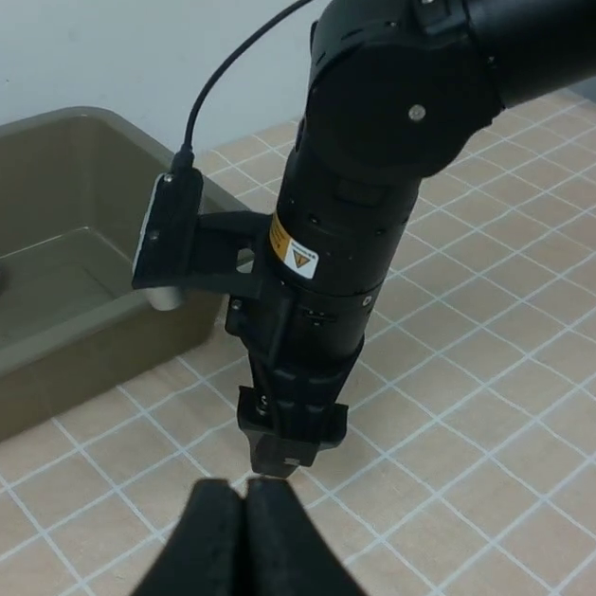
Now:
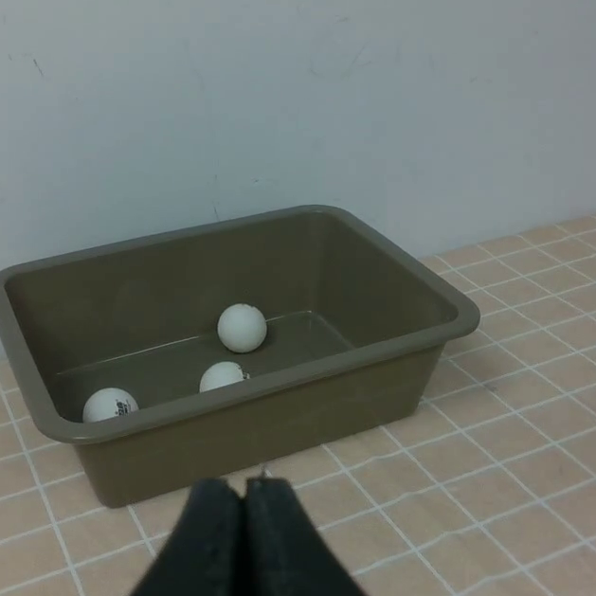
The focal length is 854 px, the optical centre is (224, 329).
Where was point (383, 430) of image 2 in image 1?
[179, 361]
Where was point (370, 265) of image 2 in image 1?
[148, 178]
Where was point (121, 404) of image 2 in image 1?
out of view
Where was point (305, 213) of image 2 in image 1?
[69, 120]
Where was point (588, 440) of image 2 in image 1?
[379, 343]
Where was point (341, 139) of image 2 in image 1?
[100, 30]
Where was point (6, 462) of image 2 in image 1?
out of view
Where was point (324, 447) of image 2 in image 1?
[118, 388]
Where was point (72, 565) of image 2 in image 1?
out of view
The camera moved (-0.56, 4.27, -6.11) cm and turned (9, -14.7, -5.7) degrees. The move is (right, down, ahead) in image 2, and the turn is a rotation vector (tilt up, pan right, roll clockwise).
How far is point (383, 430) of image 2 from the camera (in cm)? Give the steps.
Match in image 1: (179, 361)
Lens distortion: small
Corrected for the turn = (179, 361) rotated by (-9, 14.7, 5.7) degrees = (392, 506)
Disparity in y = 506 - 430 = 76 px
Pixels from centre = 506 - 329 = 177 px
Depth = (focal length × move down - pixels from centre × move ahead) / disparity = (854 × 4.27 - 177 × (-6.11)) / 76 = (3646.58 - (-1081.47)) / 76 = 4728.05 / 76 = 62.2 cm
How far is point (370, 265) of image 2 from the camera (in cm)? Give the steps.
Match in image 1: (148, 178)
Lens distortion: small
Corrected for the turn = (148, 178) rotated by (-9, 14.7, 5.7) degrees = (377, 317)
Disparity in y = 317 - 265 = 52 px
Pixels from centre = 317 - 329 = -12 px
Depth = (focal length × move down - pixels from centre × move ahead) / disparity = (854 × 4.27 - (-12) × (-6.11)) / 52 = (3646.58 - 73.32) / 52 = 3573.26 / 52 = 68.7 cm
